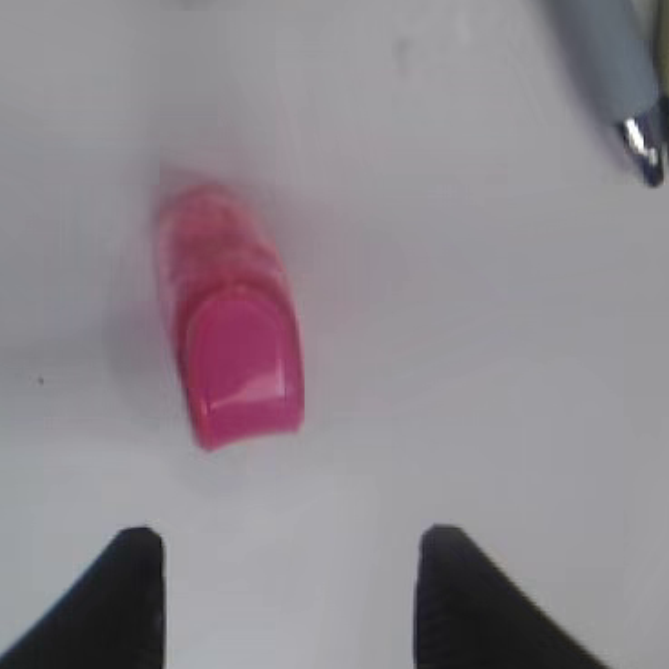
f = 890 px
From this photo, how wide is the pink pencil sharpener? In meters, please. 0.019 m
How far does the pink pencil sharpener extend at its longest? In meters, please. 0.044 m
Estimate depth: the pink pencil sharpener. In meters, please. 0.129 m
